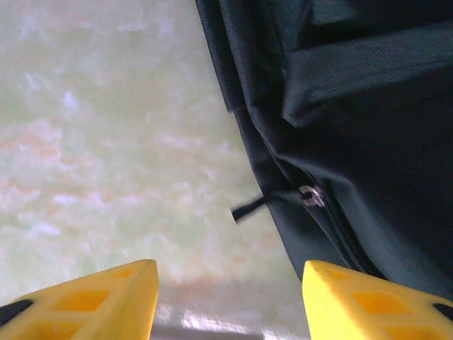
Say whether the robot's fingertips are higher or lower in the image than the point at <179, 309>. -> higher
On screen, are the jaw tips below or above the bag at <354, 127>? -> below
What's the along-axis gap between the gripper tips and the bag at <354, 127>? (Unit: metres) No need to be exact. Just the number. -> 0.11
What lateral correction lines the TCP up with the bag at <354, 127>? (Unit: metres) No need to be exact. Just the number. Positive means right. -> 0.08
